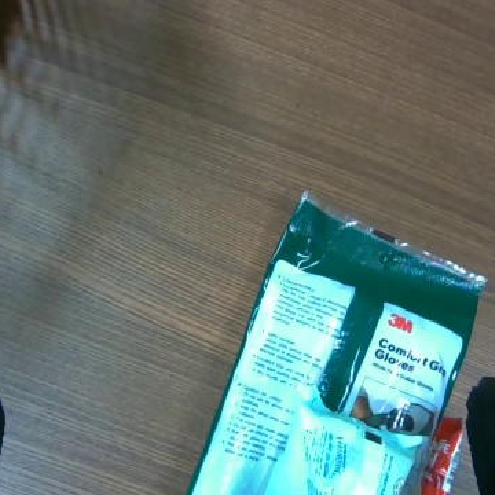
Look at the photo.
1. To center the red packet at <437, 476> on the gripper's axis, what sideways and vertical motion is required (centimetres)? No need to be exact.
11 cm right / 15 cm down.
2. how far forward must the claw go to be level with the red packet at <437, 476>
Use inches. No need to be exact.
4 in.
